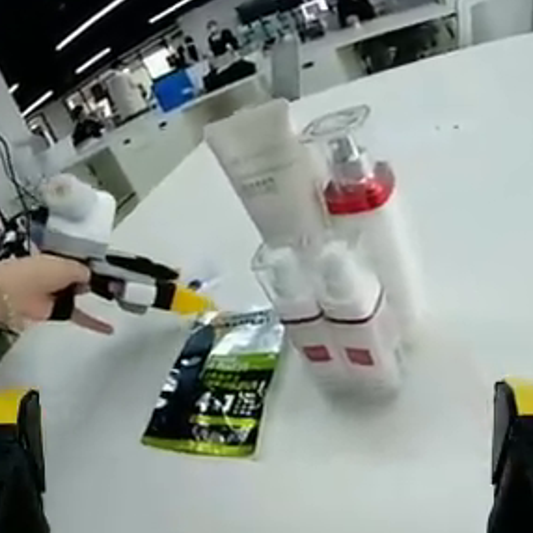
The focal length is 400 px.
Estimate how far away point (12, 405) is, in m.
0.082
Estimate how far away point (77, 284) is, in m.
0.352
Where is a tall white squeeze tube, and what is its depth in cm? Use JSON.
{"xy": [256, 144], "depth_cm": 22.9}
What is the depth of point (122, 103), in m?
4.771
